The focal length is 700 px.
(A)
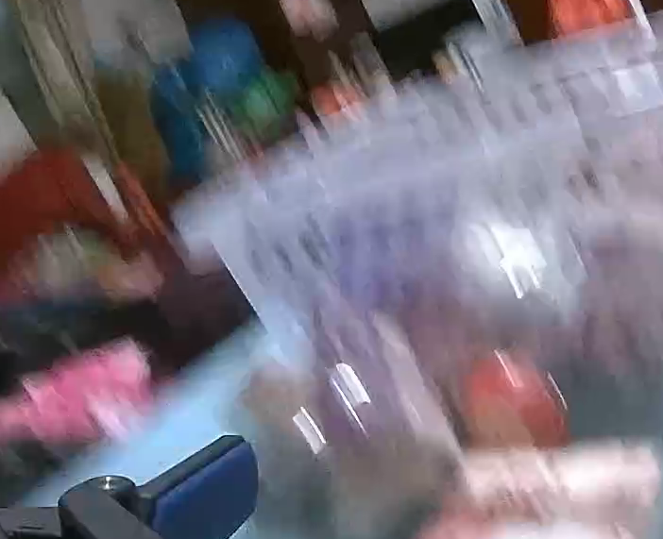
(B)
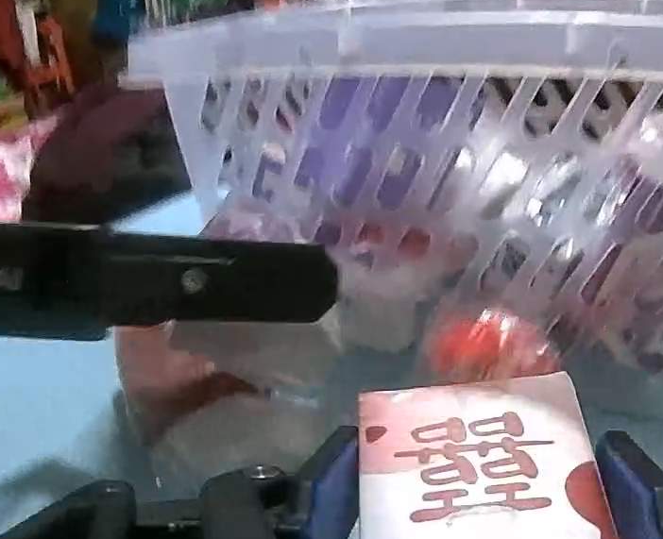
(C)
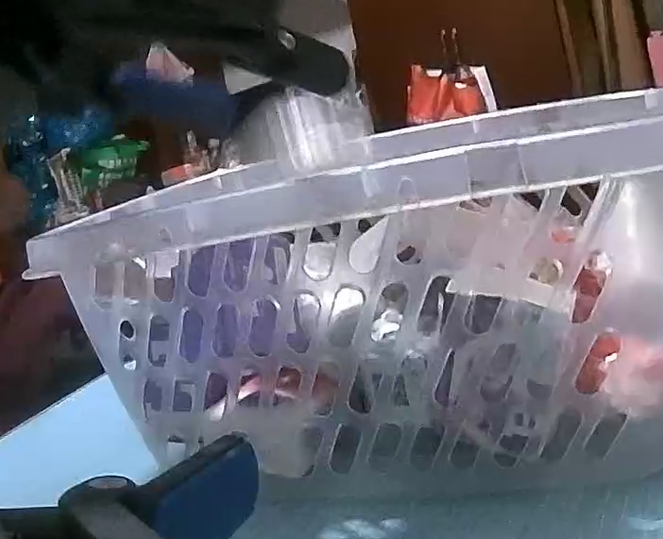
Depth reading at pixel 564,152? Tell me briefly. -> Approximately 0.6 feet.
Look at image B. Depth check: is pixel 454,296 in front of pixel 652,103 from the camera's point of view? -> nope
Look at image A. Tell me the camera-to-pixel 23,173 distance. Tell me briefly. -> Its depth is about 10.2 feet.
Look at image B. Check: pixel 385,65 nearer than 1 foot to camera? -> yep
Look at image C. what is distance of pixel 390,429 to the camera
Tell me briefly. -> 0.8 feet, roughly.
